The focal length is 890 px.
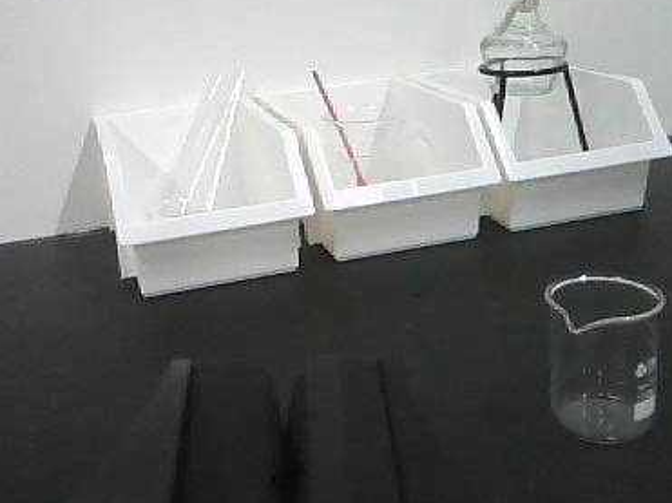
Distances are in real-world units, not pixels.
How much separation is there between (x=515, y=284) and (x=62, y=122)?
1.474 feet

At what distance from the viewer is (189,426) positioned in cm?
10.0

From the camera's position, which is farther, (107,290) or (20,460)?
(107,290)

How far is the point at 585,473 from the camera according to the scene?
1.493ft

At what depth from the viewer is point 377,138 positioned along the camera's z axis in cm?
92.3

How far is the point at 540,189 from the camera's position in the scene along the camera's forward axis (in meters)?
0.77

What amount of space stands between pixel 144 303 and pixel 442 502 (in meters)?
0.62

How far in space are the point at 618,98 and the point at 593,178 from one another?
9.0 centimetres

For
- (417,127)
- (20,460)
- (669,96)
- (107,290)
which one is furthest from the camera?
(669,96)

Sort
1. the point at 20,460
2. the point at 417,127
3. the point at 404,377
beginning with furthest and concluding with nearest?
the point at 417,127 > the point at 404,377 > the point at 20,460

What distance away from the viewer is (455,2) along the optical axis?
92.2 centimetres

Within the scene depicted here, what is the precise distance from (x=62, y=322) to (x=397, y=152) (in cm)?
38.3

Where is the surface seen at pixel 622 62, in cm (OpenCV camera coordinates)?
(31.7, -21.1, 100.5)

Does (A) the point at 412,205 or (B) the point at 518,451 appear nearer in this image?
(B) the point at 518,451

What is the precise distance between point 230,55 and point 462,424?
493mm

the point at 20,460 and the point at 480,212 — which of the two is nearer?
the point at 20,460

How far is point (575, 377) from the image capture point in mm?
470

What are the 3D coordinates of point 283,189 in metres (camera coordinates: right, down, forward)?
(-0.042, -0.050, 0.718)

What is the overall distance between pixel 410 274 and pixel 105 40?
369 mm

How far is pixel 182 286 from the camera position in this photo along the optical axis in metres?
0.70

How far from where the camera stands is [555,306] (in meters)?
0.47

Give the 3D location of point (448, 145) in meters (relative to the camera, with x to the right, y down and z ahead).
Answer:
(0.099, -0.094, 0.794)

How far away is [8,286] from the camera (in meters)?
0.74
